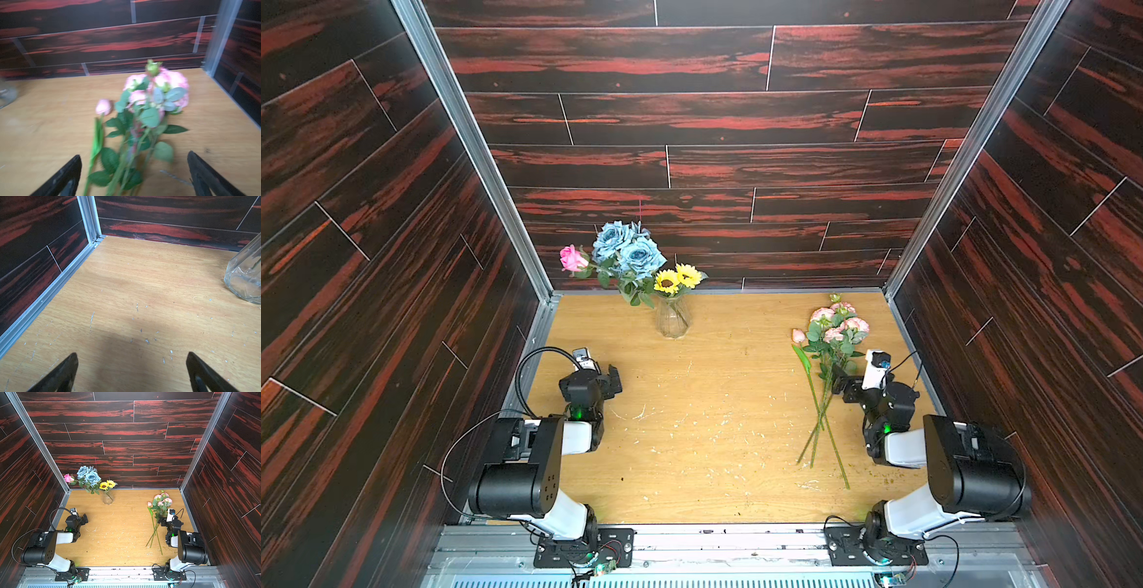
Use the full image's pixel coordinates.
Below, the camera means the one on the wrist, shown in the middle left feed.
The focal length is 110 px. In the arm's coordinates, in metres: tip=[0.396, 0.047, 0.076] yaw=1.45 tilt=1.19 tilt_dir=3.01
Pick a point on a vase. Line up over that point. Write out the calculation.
Vase: at (257, 272)
Spot straight below the gripper: (130, 371)
Gap right in the image ≈ 0.214 m
Gap up in the image ≈ 0.122 m
Image right, in the arm's axes = (cos(yaw), sin(yaw)) = (cos(1.45), sin(1.45)) = (0.121, 0.993)
Image up, in the arm's axes = (-sin(yaw), cos(yaw)) = (-0.993, 0.121)
Move = gap right × image right + gap up × image up = 0.214 × (0.121, 0.993) + 0.122 × (-0.993, 0.121) = (-0.095, 0.227) m
Target = tip + move = (0.396, 0.047) + (-0.095, 0.227) = (0.301, 0.274) m
Length of the move = √((-0.095)² + 0.227²) = 0.246 m
Lined up before the move (within 0.02 m)? 0.246 ≥ 0.02, so no
